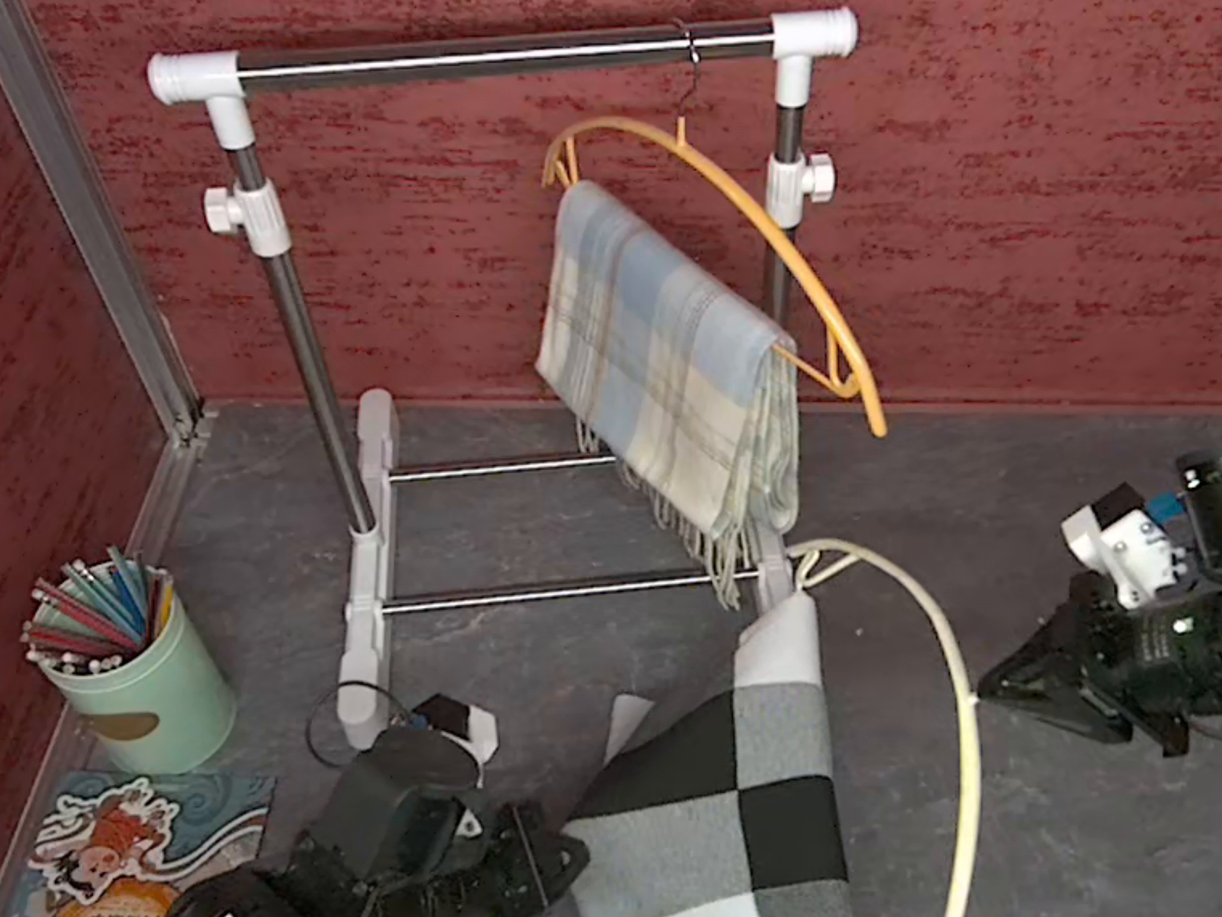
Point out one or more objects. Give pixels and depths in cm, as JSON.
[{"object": "white and steel clothes rack", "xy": [354, 443], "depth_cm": 115.5}]
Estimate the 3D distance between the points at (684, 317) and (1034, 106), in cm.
38.4
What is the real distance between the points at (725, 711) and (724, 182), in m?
0.35
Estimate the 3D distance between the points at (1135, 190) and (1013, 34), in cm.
21.3
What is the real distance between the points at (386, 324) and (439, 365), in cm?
7.3
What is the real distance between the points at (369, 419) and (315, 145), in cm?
27.7
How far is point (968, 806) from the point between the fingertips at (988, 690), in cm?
7.0
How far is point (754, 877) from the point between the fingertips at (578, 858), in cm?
11.8
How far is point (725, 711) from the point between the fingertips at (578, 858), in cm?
13.8
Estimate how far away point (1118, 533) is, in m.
0.66
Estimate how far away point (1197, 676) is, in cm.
57.2
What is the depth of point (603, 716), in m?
0.99
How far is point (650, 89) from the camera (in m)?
0.99
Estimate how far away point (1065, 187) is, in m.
1.06
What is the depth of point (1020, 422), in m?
1.23
